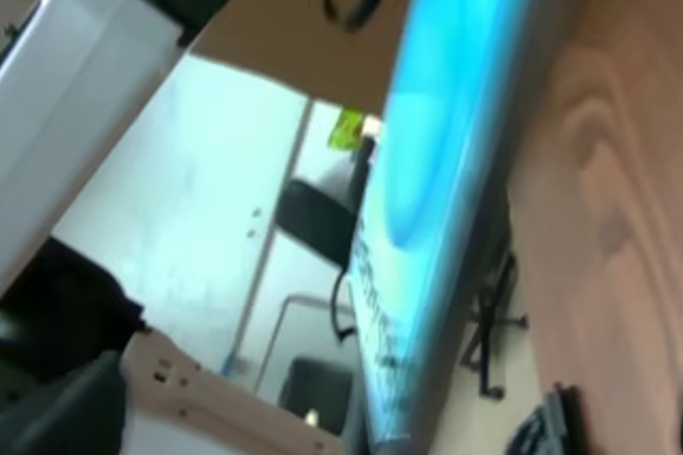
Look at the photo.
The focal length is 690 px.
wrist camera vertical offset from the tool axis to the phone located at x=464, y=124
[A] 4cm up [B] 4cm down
A

